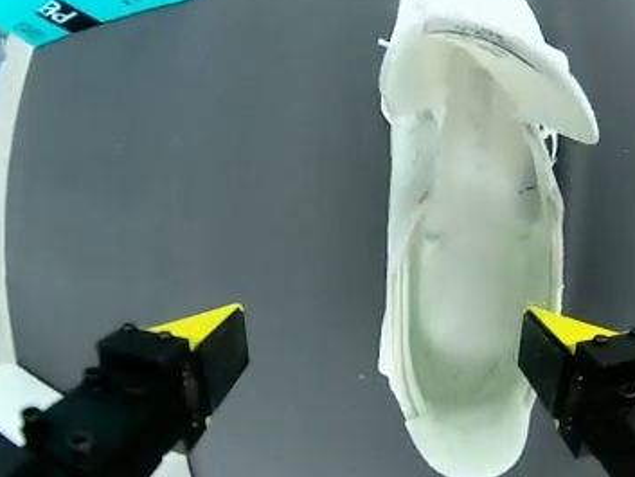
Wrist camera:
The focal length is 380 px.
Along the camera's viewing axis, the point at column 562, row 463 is 0.210m out.
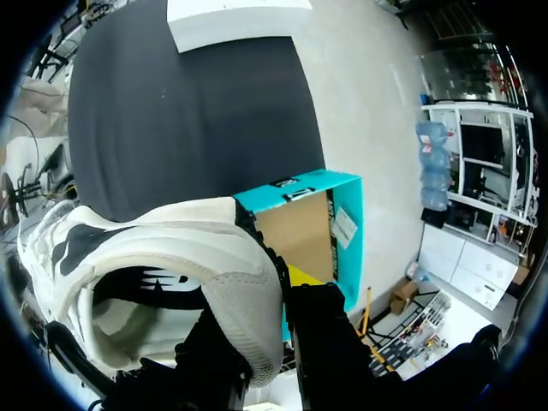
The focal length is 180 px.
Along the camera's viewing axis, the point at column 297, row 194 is 0.304m out.
